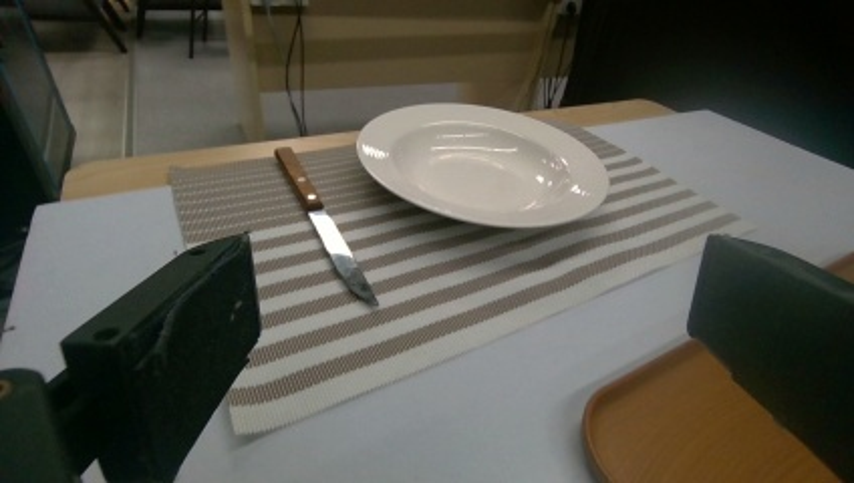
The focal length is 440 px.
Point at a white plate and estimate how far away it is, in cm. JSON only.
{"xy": [476, 162], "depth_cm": 41.2}
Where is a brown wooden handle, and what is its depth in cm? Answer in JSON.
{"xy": [295, 174], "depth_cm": 36.0}
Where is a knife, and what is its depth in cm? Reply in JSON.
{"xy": [337, 246], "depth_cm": 29.8}
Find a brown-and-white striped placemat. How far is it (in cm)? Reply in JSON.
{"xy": [470, 280], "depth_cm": 29.2}
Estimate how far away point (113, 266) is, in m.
0.265
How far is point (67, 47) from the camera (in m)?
2.498
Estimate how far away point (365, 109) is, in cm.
225.8
